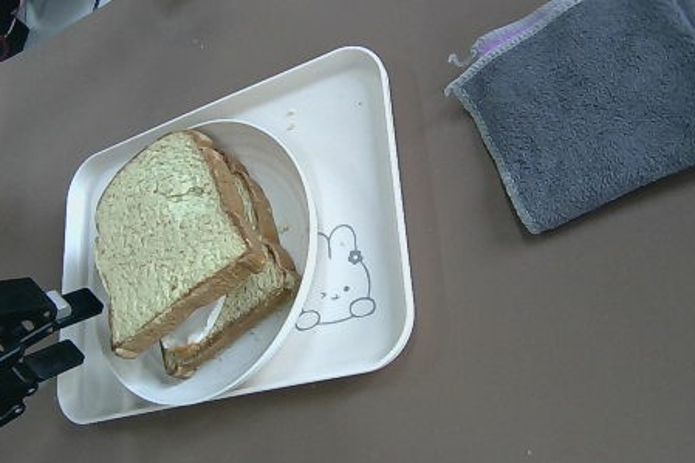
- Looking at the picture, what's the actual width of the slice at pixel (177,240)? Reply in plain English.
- Width-wise, the slice at pixel (177,240) comes in at 0.112 metres.
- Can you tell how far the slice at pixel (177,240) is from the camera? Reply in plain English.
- In this image, the depth of the slice at pixel (177,240) is roughly 0.463 metres.
